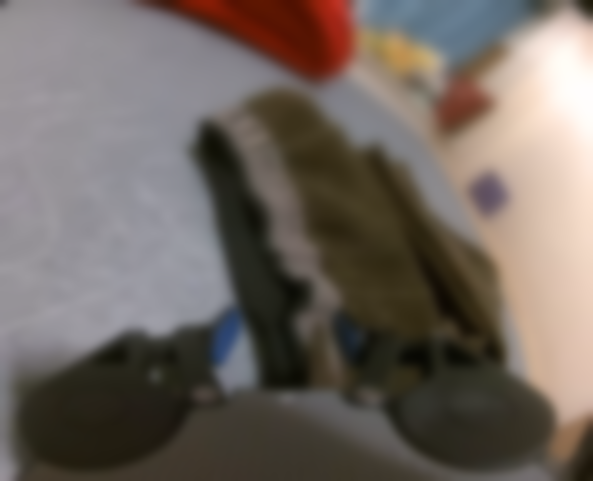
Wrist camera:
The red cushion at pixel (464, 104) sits 110.8 centimeters from the camera.
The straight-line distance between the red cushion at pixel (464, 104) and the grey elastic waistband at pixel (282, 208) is 148.9 centimeters.
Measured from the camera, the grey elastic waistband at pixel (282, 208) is 20.6 centimeters away.
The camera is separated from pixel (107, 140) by 16.6 centimeters.
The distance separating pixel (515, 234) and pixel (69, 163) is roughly 161.9 centimeters.
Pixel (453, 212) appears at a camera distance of 78.4 centimeters.
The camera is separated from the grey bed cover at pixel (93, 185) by 14.5 centimeters.
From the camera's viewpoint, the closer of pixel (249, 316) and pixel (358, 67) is pixel (249, 316).
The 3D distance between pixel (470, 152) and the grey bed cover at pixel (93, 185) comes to 177.0 centimeters.
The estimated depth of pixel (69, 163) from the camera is 13.8 centimeters.
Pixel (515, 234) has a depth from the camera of 107.8 centimeters.
